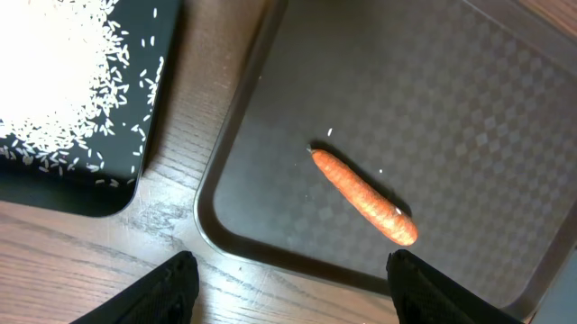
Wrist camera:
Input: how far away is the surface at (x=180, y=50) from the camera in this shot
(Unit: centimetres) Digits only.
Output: 22.6
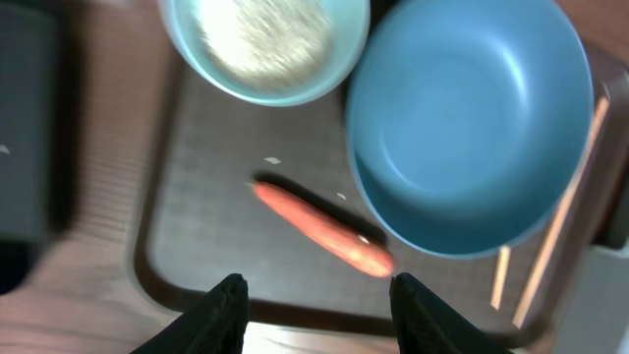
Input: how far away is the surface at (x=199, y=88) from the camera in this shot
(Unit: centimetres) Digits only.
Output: 23.1
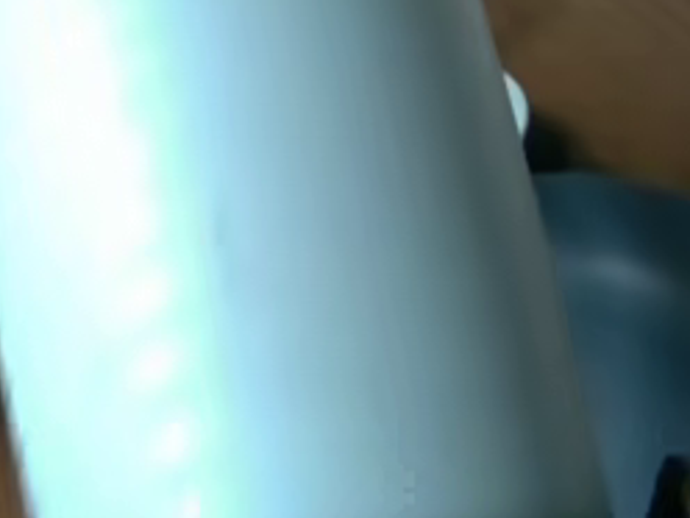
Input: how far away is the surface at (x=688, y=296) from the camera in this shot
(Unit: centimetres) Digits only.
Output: 42.2
